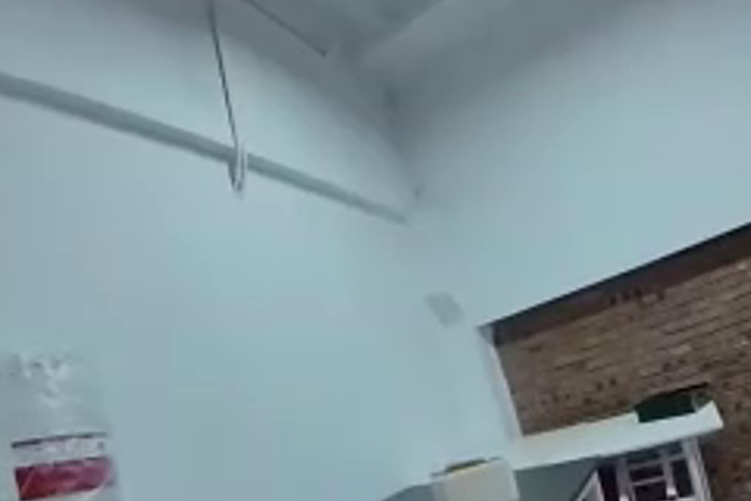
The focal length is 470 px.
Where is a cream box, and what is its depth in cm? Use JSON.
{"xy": [470, 490], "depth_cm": 107.7}
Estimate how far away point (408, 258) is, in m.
2.490
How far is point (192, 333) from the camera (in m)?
1.301
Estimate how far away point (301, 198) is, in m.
1.931
